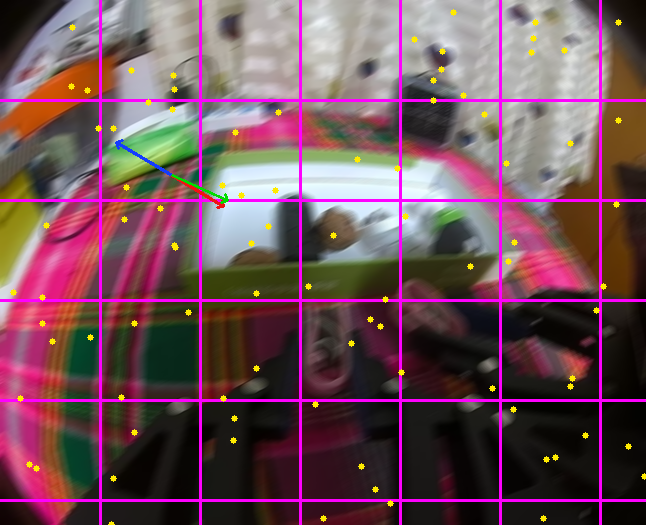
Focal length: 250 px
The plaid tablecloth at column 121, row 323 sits 12.0 cm from the camera.
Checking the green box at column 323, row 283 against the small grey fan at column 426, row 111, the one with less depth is the green box.
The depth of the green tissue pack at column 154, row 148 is 23.0 cm.
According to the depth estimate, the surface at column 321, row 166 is 22.8 cm from the camera.
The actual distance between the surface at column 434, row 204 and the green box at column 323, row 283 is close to 13.2 cm.
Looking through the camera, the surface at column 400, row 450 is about 5.2 cm away.
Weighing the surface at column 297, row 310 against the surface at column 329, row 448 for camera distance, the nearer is the surface at column 329, row 448.
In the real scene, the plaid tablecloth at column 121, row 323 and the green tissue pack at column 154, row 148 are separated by 23.6 cm, point to point.
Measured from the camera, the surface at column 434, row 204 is 19.4 cm away.
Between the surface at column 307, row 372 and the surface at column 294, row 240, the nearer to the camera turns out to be the surface at column 307, row 372.
